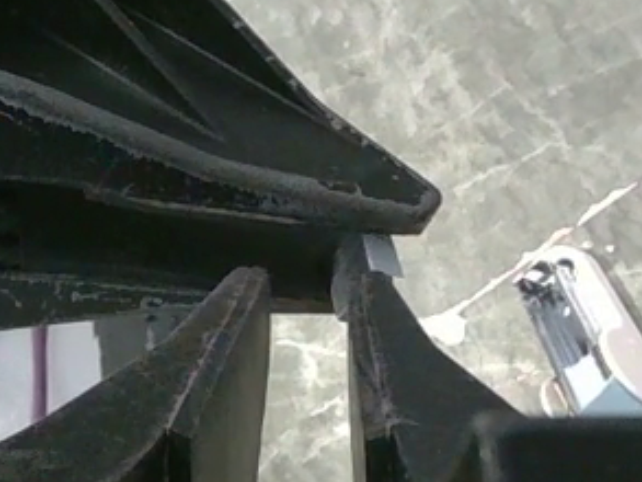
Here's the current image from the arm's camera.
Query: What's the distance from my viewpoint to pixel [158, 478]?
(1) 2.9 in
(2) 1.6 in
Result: 1
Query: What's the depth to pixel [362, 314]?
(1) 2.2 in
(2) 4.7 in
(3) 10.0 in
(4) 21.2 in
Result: 2
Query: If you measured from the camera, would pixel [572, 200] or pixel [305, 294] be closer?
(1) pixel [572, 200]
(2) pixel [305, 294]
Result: 2
